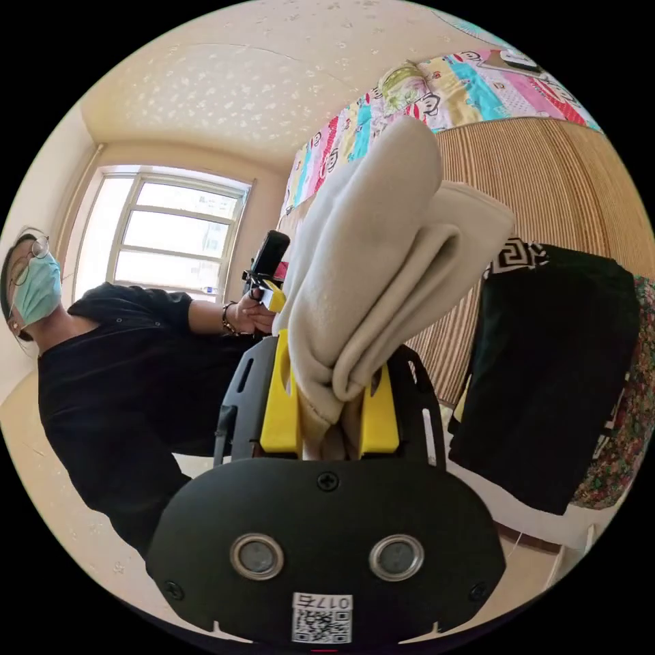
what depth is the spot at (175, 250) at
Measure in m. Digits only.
2.037

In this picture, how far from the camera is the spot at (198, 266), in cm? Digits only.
227.6

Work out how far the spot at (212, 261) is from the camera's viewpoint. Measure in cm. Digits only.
235.2

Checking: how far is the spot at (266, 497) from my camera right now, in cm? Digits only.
4.0

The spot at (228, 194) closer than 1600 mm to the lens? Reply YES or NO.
NO

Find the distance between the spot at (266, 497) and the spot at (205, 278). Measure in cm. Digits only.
298.3

